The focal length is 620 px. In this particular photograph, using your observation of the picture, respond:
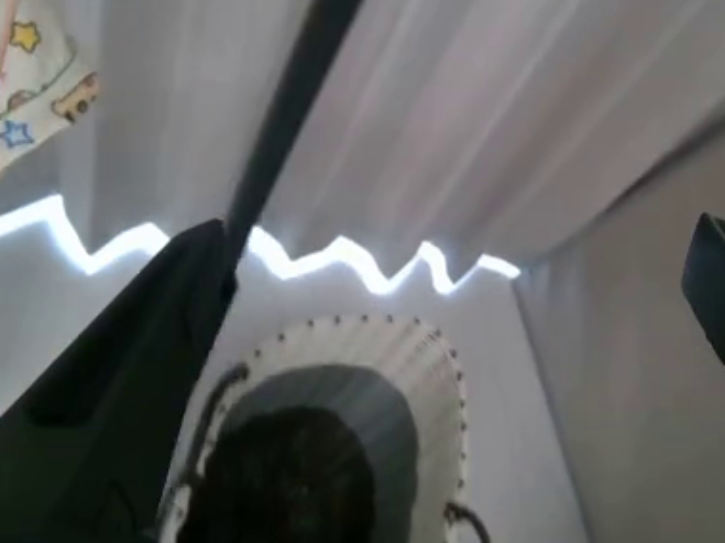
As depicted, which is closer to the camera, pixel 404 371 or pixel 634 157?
pixel 404 371

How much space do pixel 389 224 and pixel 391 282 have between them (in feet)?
0.450

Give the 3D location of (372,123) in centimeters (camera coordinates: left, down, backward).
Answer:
(-1.7, -26.0, -108.3)

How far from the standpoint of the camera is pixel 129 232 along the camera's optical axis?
1.247m

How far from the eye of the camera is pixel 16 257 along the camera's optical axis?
114.2 centimetres

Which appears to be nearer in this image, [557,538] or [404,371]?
[404,371]

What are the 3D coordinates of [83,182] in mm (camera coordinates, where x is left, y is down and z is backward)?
(527, -169, -1204)

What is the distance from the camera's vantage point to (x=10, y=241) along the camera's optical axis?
3.769ft

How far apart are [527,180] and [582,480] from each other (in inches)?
26.70

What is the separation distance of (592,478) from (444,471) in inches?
27.41

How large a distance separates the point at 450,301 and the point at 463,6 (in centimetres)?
75.9

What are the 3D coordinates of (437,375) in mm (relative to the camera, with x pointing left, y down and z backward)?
(-105, 146, -864)

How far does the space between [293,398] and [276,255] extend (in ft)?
1.374

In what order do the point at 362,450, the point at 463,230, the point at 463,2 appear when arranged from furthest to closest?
the point at 463,230, the point at 362,450, the point at 463,2

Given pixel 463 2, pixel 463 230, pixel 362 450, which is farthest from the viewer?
pixel 463 230

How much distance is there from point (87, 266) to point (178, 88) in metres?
0.394

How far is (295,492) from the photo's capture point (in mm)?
1092

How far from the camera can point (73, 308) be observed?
1145 mm

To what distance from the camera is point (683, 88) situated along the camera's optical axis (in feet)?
3.284

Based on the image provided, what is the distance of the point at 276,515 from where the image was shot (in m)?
1.063

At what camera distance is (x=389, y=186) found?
4.099 ft

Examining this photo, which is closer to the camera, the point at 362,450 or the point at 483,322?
the point at 362,450

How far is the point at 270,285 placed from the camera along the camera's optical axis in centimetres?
131.5
